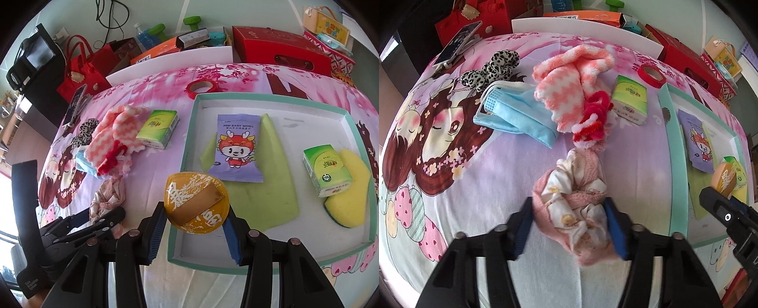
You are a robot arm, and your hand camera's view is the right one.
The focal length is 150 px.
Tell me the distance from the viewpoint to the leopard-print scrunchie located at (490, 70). about 14.3 centimeters
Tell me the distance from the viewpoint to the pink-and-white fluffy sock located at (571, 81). about 12.0 centimeters
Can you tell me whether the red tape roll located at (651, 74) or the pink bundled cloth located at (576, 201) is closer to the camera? the pink bundled cloth
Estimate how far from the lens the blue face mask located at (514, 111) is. about 11.2 centimeters
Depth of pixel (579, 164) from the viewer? about 11.3 centimeters
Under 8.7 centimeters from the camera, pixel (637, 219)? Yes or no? no
